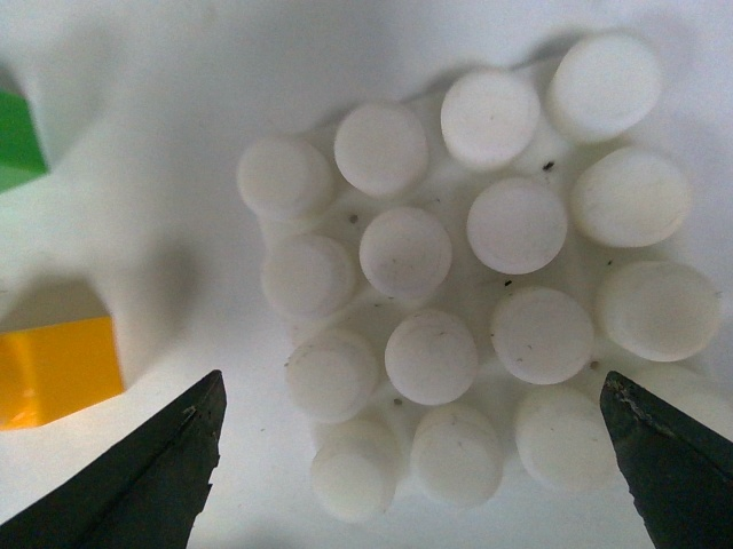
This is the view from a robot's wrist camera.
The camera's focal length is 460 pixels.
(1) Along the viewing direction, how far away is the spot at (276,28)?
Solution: 16.0cm
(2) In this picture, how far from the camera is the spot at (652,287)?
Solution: 12.3cm
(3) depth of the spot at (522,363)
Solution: 12.8cm
